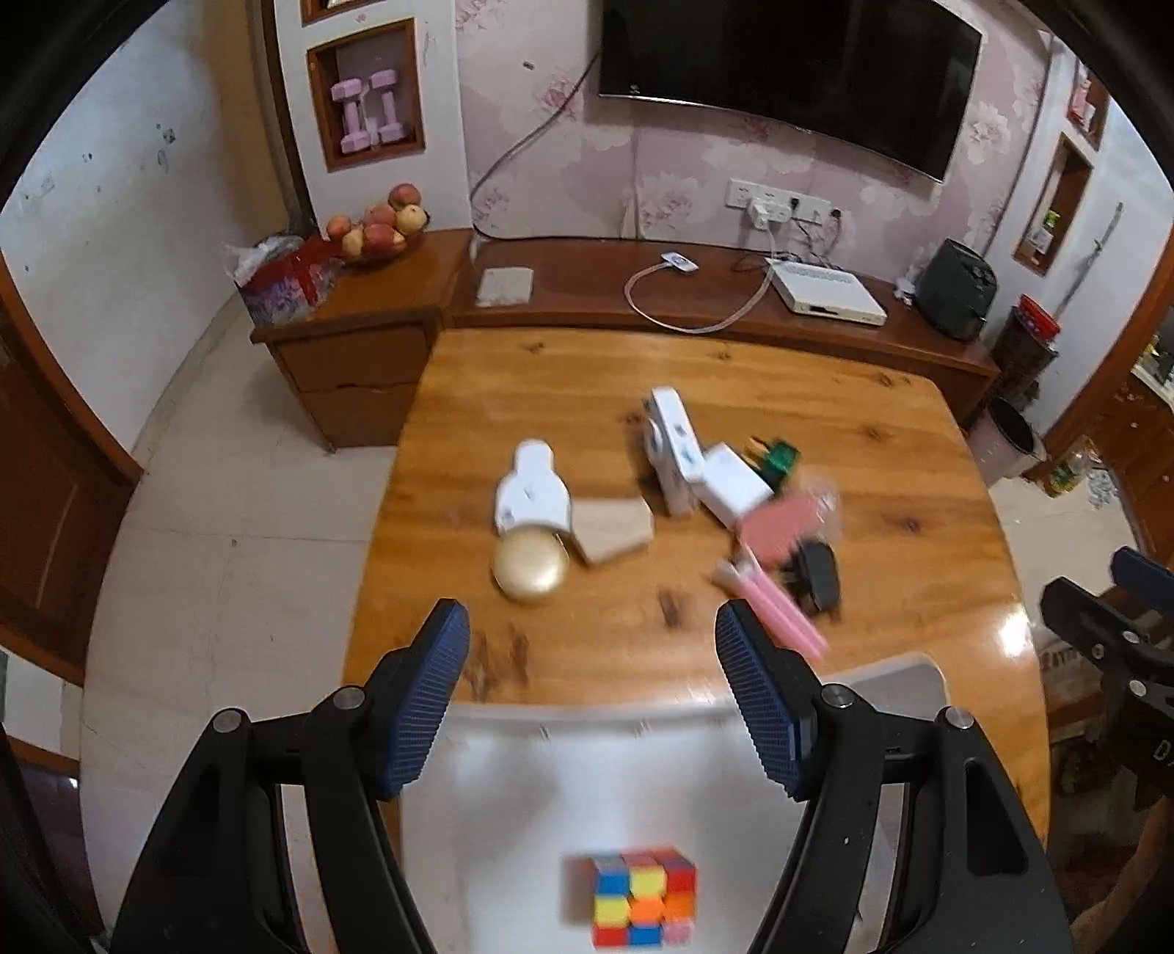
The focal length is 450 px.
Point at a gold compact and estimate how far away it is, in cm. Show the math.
Pixel: (530, 569)
Opposite edges: (491, 563), (569, 563)
Size in pixels = 569 - 491 = 78 px
Physical size ≈ 5.5 cm
Distance = focal length × physical size / size in pixels = 450 × 5.5 / 78 = 31.7 cm
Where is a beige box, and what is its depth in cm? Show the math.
Pixel: (613, 530)
Opposite edges: (571, 532), (654, 531)
Size in pixels = √((654 - 571)² + (532 - 531)²) = 83 px
Physical size ≈ 5.9 cm
Distance = focal length × physical size / size in pixels = 450 × 5.9 / 83 = 32.0 cm
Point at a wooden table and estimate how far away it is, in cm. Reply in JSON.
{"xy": [881, 441], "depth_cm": 41.7}
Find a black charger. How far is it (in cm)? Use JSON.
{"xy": [817, 577], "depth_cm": 30.5}
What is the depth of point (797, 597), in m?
0.315
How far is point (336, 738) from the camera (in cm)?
6.1
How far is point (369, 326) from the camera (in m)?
0.829
